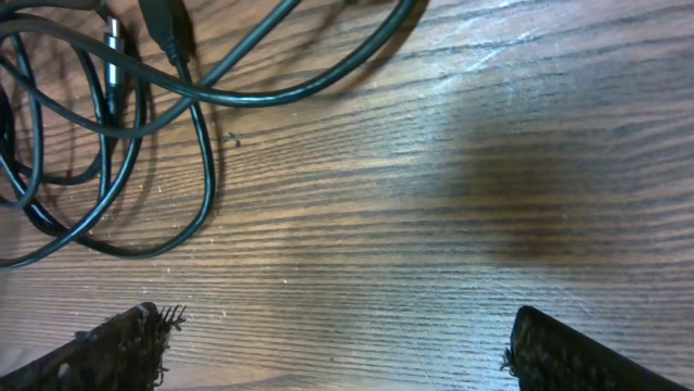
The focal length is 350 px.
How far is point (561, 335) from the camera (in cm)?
7.5
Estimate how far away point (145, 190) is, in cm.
17.9
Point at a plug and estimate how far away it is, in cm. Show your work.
Position in the image: (175, 30)
Opposite edges: (151, 35), (190, 21)
Apparent size = √((190 − 151)² + (35 − 21)²) = 41 px
Real size ≈ 1.8 cm
Depth = focal length × real size / apparent size = 350 × 1.8 / 41 = 15.4 cm
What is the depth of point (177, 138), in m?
0.165
